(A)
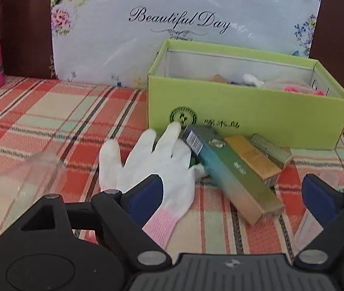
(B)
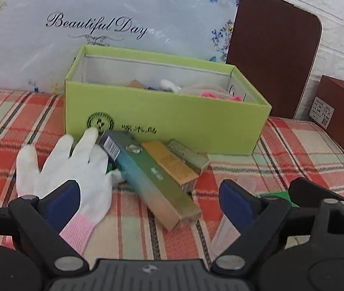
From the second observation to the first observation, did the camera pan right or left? left
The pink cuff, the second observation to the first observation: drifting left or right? right
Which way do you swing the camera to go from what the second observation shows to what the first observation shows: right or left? left
